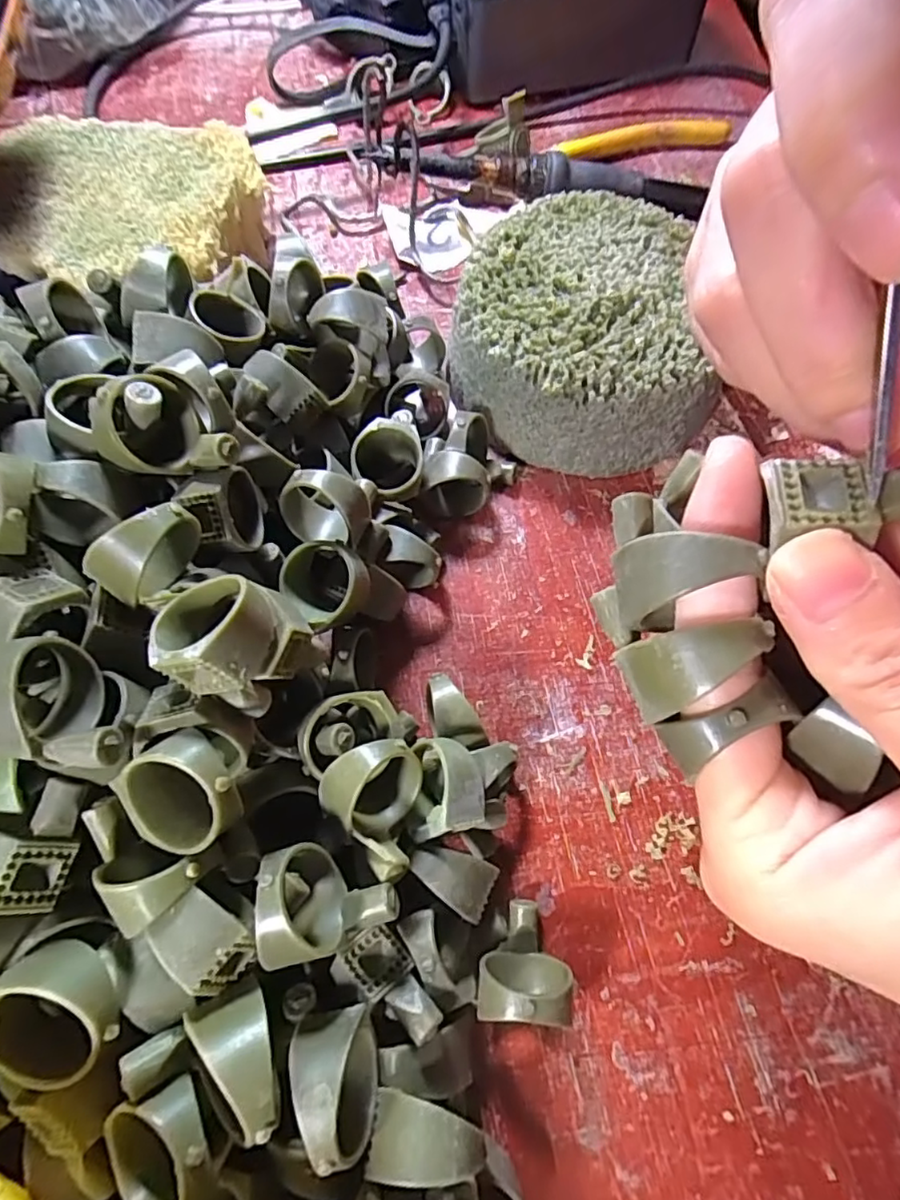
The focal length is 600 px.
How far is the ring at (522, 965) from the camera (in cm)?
16.0
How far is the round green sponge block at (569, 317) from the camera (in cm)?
23.3
